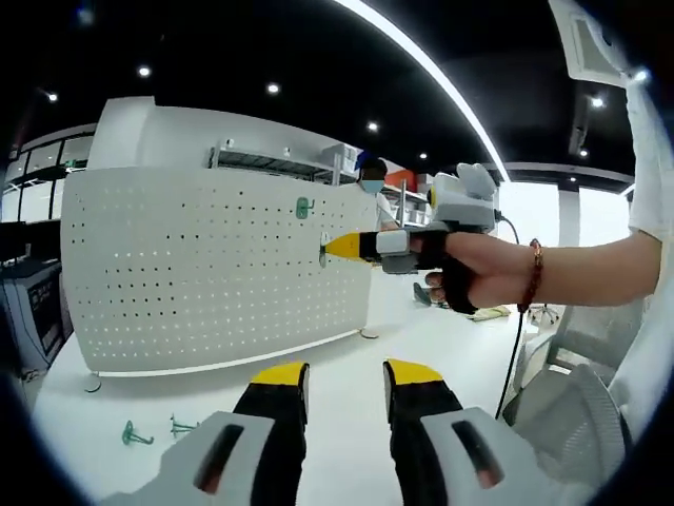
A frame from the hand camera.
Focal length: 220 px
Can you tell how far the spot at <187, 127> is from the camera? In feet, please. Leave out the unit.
6.2
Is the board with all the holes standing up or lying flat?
The board is standing upright.
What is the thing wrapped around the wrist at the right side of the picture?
It is a reddish-brown beaded bracelet.
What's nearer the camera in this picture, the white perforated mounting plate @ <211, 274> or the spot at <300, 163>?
white perforated mounting plate @ <211, 274>
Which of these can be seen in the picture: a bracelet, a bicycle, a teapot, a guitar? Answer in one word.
Bracelet
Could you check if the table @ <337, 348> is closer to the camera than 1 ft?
no
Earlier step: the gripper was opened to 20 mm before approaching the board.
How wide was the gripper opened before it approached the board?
The gripper was opened to 20 mm.
